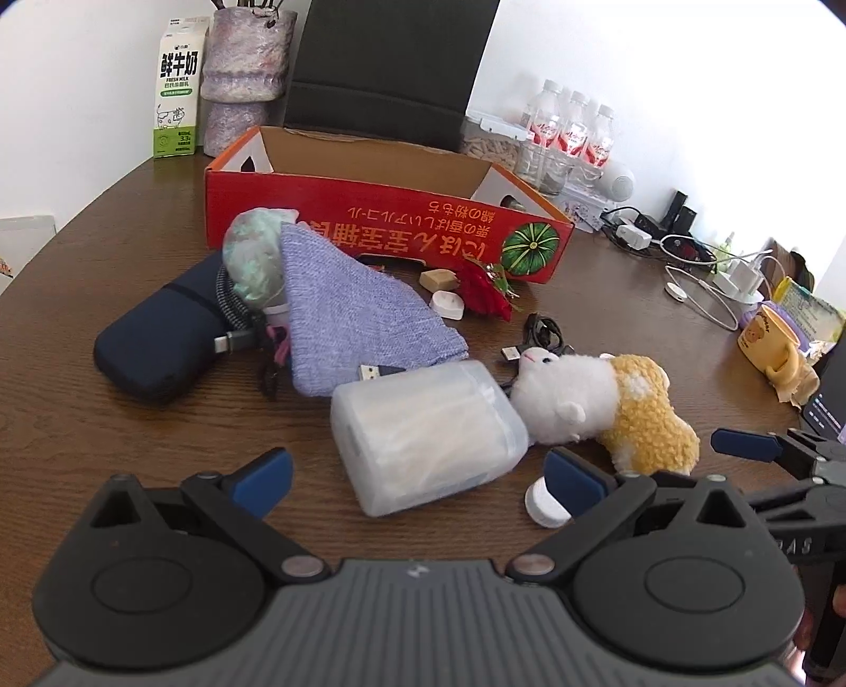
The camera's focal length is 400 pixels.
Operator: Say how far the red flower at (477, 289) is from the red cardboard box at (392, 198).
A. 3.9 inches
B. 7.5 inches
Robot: A
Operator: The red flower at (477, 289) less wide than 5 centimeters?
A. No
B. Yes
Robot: B
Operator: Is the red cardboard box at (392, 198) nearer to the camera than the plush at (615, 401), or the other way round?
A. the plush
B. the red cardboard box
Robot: A
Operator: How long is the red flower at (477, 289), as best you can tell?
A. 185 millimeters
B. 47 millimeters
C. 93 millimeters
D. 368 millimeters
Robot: B
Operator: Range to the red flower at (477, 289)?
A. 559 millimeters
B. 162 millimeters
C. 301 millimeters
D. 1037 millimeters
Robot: C
